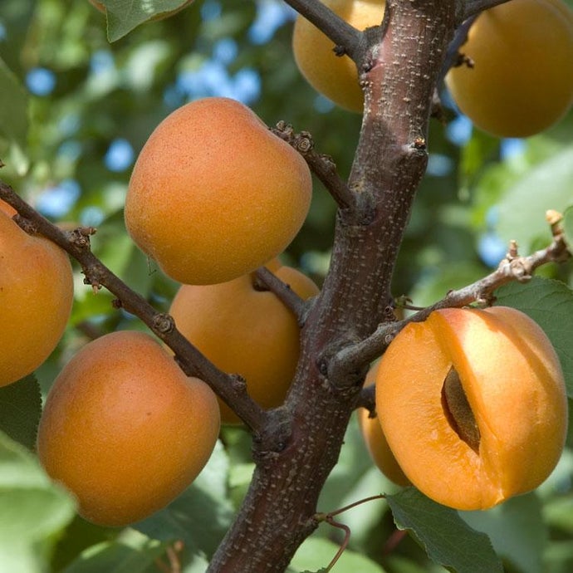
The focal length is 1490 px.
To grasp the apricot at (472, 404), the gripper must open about 50 millimeters.
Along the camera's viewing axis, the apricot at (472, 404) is 371 millimeters out.
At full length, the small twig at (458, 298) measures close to 67 millimeters.
